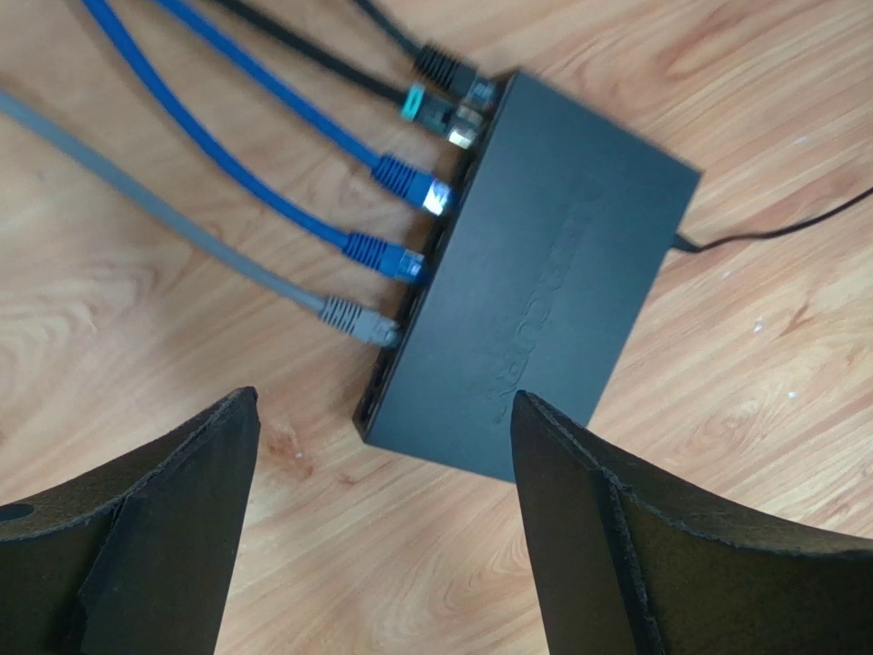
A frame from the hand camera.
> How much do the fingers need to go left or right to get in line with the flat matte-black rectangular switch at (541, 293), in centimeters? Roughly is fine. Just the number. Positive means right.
+6
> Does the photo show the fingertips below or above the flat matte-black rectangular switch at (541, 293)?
Below
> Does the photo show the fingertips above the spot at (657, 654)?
Yes
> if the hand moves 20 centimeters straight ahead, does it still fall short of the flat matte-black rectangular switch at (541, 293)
No
